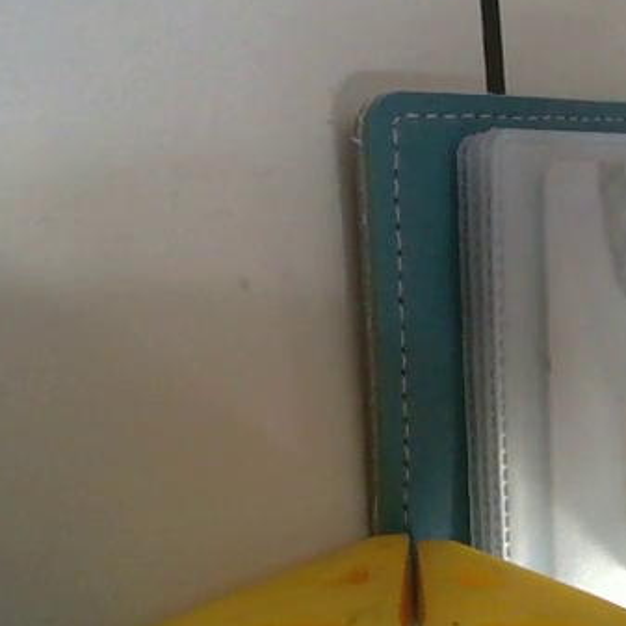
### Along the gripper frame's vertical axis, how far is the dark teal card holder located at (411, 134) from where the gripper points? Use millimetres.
up by 52 mm

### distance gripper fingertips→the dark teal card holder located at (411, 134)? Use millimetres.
55 mm

